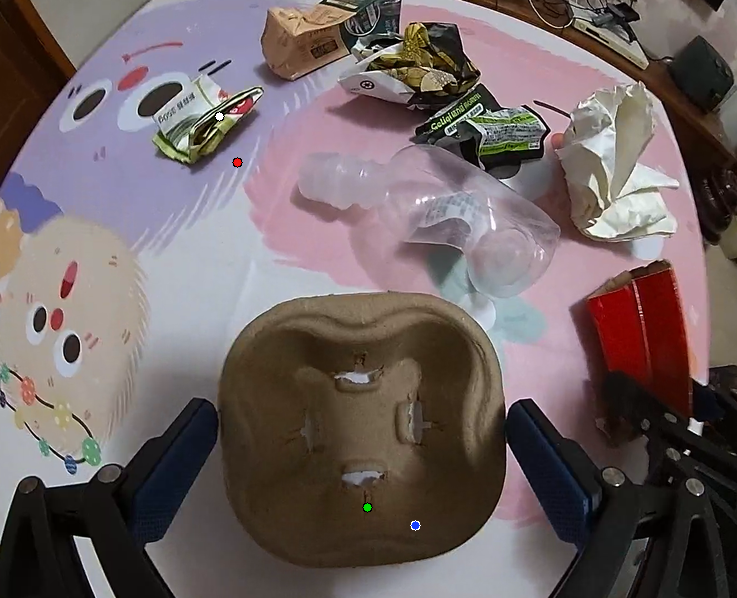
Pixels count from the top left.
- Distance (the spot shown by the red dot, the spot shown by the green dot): 185 millimeters.
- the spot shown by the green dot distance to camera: 113 millimeters.
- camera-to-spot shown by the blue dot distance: 101 millimeters.
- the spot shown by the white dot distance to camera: 158 millimeters.
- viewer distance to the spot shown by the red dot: 176 millimeters.
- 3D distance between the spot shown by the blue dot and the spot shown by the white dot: 215 millimeters.
